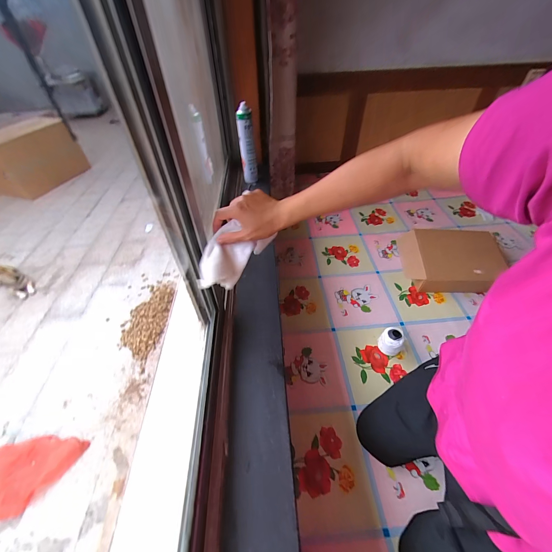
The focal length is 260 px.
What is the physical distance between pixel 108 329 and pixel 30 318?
1.461 ft

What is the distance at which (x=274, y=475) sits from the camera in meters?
0.485

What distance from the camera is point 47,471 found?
45.46 inches

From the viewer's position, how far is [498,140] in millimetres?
227

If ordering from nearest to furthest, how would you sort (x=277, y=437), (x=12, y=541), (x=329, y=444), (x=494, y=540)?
(x=494, y=540)
(x=277, y=437)
(x=329, y=444)
(x=12, y=541)

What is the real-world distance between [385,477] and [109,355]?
1515 millimetres

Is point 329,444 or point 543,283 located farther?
point 329,444

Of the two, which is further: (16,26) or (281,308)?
(16,26)

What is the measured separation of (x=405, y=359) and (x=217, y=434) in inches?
26.80

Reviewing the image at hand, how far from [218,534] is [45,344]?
173.5 cm

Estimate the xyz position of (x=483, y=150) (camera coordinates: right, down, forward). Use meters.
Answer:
(0.189, -0.114, 0.240)

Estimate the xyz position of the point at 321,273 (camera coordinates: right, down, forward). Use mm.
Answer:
(211, -10, 1220)

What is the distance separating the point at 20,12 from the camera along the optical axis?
148.9 centimetres

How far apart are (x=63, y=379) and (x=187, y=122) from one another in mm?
1528

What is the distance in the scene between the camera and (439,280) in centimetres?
105.9

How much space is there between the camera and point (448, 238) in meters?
1.108

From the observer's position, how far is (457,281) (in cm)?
105.9

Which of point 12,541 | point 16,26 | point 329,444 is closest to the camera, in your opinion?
point 329,444

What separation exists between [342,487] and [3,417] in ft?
5.438

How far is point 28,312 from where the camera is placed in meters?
1.628

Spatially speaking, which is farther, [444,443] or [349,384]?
[349,384]

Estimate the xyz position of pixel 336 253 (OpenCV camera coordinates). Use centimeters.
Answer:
(30.1, -11.4, 131.4)

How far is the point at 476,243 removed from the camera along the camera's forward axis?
1084 millimetres
